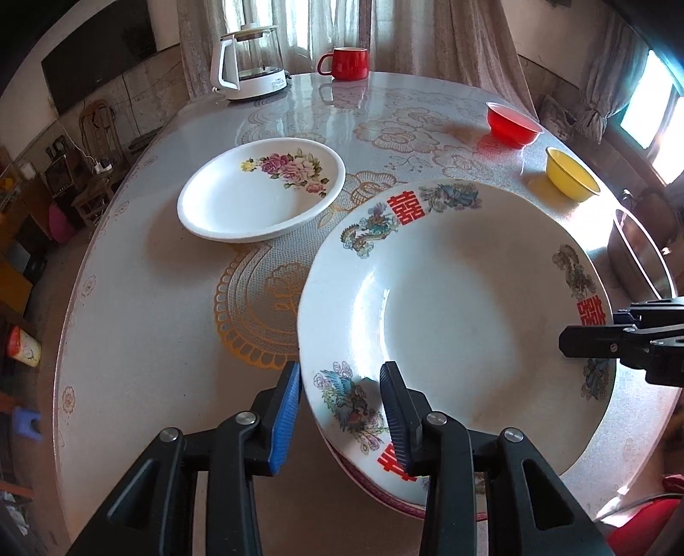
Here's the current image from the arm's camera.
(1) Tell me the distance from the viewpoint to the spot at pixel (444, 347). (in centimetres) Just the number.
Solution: 15
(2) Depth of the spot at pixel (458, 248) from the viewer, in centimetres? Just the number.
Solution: 16
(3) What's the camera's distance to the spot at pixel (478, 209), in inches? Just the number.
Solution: 6
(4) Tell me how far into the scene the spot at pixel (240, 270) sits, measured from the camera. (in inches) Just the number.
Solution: 7
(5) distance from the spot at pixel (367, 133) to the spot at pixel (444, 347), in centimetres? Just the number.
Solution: 30
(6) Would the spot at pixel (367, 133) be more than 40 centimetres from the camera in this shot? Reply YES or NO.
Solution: NO
